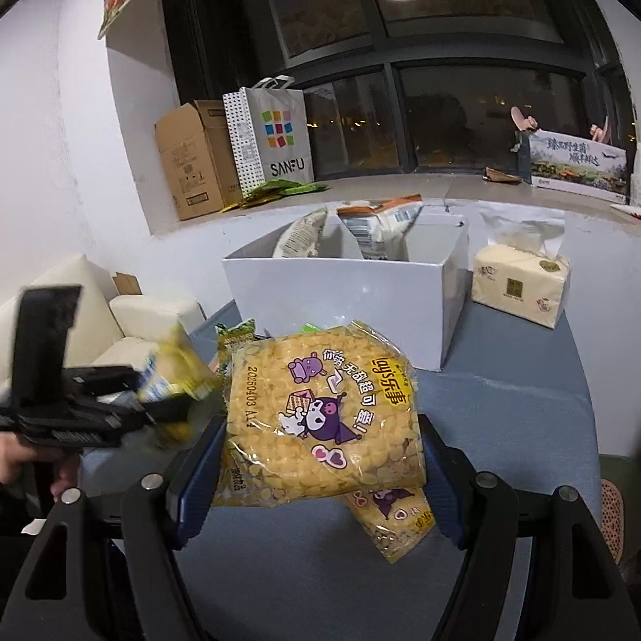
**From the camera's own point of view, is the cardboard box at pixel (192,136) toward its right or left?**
left

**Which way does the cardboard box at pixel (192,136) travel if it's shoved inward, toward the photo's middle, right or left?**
right

